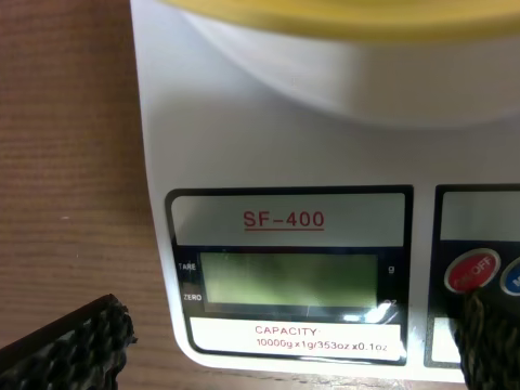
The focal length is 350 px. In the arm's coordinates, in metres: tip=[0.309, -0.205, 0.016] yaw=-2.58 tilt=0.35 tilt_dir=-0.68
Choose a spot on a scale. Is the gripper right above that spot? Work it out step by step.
Scale: at (336, 221)
Going straight down, the gripper lands at: (294, 306)
Error right in the picture ≈ 0.012 m
Error up in the picture ≈ 0.027 m
Picture right, in the arm's axes = (cos(yaw), sin(yaw)) = (cos(-2.58), sin(-2.58)) = (-0.846, -0.533)
Picture up, in the arm's axes = (-sin(yaw), cos(yaw)) = (0.533, -0.846)
Move = error right * picture right + error up * picture up = 0.012 * (-0.846, -0.533) + 0.027 * (0.533, -0.846) = (0.004, -0.029) m
Target = tip + move = (0.309, -0.205) + (0.004, -0.029) = (0.313, -0.234) m
Distance to move = sqrt(0.004^2 + (-0.029)^2) = 0.029 m
Lined up (within 0.02 m)? 0.029 >= 0.02, so no
